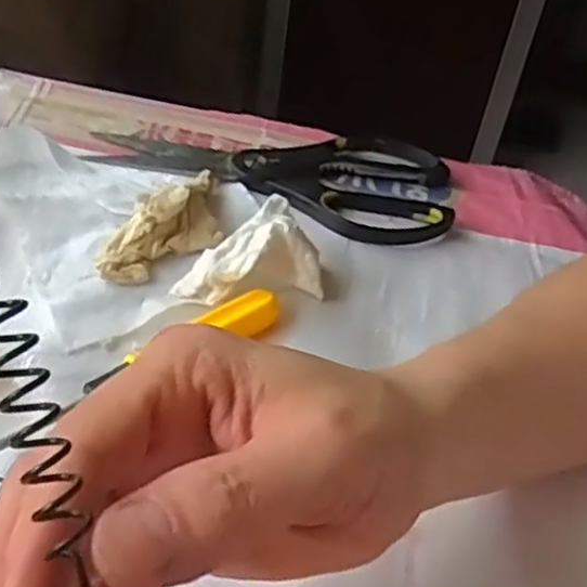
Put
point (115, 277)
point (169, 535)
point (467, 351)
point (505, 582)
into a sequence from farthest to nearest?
point (115, 277)
point (505, 582)
point (467, 351)
point (169, 535)

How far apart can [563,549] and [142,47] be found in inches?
67.88

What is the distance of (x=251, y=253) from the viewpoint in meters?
0.378

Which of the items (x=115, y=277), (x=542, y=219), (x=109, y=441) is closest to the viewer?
(x=109, y=441)

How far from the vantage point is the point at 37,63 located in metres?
1.514

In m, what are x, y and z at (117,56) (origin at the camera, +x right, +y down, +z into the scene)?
(-0.397, -0.533, 1.731)

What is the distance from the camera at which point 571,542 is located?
0.314 m

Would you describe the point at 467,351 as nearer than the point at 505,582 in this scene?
Yes

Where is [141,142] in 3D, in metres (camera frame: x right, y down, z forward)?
(-0.096, -0.095, 0.486)

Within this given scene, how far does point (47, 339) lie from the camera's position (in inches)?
14.14

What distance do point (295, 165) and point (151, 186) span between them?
0.299 feet

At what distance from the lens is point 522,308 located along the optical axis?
12.53 inches

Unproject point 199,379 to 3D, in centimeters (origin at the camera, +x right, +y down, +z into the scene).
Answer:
(-2.5, 2.2, 20.5)

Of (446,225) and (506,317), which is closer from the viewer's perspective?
(506,317)

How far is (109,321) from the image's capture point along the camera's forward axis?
37.2 cm

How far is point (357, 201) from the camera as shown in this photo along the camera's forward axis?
465 mm

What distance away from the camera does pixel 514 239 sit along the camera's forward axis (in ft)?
1.548

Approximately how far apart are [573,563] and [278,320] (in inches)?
6.53

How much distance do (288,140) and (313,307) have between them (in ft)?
0.544

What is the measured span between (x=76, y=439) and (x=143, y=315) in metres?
0.193

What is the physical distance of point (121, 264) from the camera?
0.392 m

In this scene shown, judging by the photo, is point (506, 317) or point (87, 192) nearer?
point (506, 317)
